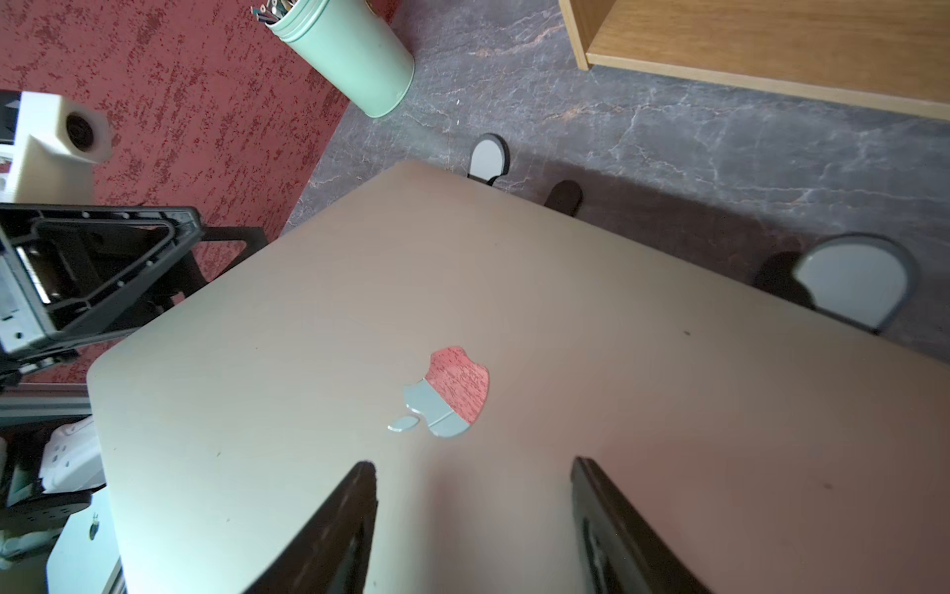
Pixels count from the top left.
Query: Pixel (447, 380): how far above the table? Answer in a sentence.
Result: Its height is 18.4 cm.
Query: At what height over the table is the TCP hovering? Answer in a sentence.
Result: The drop is 19.8 cm.
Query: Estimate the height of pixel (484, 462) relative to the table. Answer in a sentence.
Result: Its height is 18.9 cm.
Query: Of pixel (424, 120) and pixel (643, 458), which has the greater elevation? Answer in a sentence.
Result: It's pixel (643, 458).
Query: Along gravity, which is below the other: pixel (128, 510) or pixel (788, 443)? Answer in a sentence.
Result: Pixel (788, 443) is lower.
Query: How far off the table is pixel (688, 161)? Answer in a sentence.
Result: It's 0.0 cm up.
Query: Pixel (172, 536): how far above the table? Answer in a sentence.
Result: Its height is 23.0 cm.
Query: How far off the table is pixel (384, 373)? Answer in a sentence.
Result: Its height is 19.1 cm.
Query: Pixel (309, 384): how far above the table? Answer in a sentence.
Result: It's 20.2 cm up.
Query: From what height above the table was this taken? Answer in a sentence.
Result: The camera is at 28.9 cm.
